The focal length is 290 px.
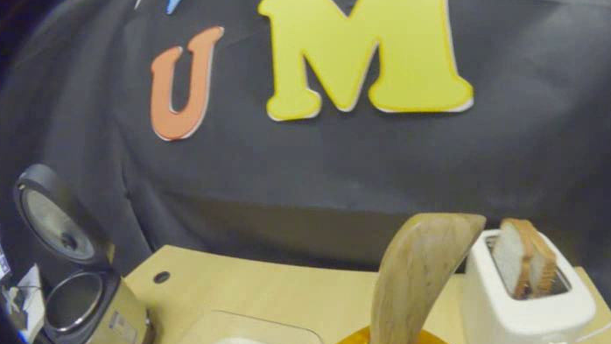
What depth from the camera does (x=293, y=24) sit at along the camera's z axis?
1.492 ft

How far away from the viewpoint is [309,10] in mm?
431

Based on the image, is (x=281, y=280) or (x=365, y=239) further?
(x=281, y=280)

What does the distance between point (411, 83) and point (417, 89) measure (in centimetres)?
1.4

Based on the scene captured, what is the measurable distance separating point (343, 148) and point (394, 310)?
401 millimetres

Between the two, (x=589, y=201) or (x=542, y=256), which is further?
(x=589, y=201)

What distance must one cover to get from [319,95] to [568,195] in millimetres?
433

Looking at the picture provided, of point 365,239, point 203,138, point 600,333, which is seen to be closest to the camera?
point 600,333

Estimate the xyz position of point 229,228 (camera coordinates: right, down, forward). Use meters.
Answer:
(-0.198, 0.152, 0.707)

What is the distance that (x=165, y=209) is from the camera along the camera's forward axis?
2.865 feet

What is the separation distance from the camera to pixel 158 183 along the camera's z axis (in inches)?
32.88

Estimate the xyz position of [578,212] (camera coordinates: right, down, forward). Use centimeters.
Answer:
(41.0, 5.0, 29.1)

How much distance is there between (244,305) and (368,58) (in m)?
0.549

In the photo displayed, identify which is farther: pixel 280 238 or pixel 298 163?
pixel 280 238

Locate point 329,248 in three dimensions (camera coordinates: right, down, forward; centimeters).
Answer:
(4.6, 17.4, 56.8)

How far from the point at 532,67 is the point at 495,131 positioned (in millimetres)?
119

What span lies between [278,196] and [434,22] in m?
0.441

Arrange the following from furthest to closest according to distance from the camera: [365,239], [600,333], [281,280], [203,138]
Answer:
[203,138], [281,280], [365,239], [600,333]

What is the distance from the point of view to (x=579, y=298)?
0.159m

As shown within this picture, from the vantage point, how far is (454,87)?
0.339m

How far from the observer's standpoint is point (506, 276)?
25.6cm

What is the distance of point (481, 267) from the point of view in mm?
278

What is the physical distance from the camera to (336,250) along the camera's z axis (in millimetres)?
562
